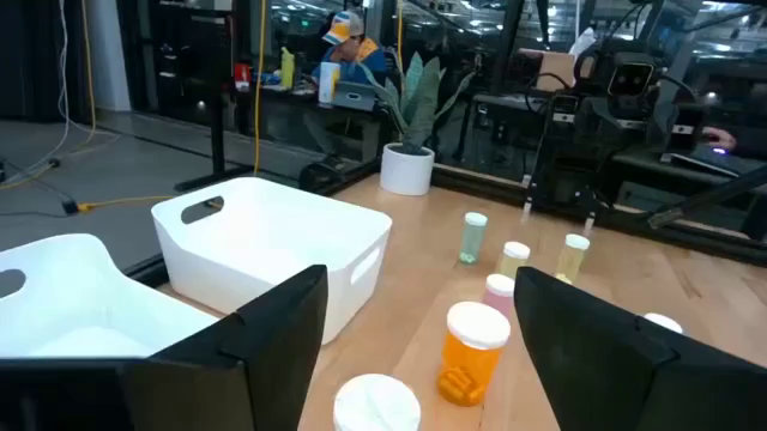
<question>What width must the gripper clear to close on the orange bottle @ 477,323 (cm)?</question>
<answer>3.9 cm</answer>
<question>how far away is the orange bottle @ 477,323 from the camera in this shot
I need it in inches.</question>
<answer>10.7 in</answer>
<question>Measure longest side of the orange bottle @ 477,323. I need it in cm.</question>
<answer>7.6 cm</answer>
